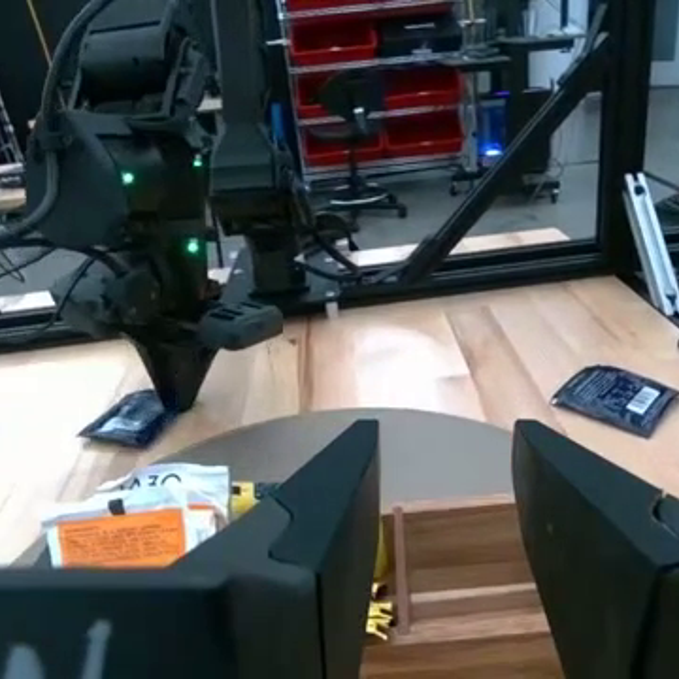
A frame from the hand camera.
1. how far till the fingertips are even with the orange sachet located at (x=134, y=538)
Roughly 120 millimeters
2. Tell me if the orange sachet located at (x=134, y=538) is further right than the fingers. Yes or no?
No
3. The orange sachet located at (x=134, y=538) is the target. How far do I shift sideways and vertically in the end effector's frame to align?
Left: 122 millimeters and down: 112 millimeters
